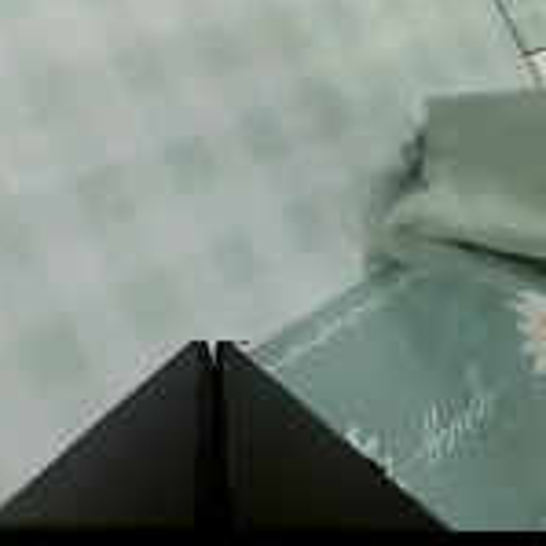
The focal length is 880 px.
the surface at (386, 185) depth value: 73.2 centimetres
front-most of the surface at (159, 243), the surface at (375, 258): the surface at (159, 243)
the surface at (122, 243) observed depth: 56.1 centimetres
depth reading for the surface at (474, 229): 64.4 centimetres
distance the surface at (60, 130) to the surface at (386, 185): 28.9 centimetres
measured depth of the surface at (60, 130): 56.0 centimetres
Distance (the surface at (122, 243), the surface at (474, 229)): 25.6 centimetres
